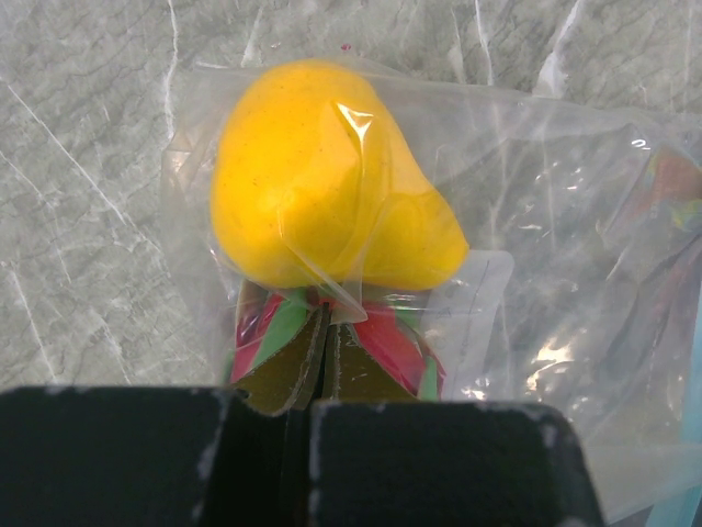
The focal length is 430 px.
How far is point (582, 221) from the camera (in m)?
0.211
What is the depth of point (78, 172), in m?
0.189
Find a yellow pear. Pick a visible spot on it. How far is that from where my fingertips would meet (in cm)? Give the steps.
Where the fingertips would meet: pixel (332, 317), depth ≈ 14.9 cm
Yellow pear: pixel (323, 197), depth ≈ 12.6 cm
Forward = object depth - fingertip depth = 12.6 - 14.9 = -2.3 cm
Right of the fingertips ≈ -0.2 cm
Down from the fingertips ≈ -3.8 cm
Distance = √(forward² + right² + down²) = √((-2.3)² + (-0.2)² + (-3.8)²) = 4.4 cm
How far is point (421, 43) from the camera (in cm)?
18.3
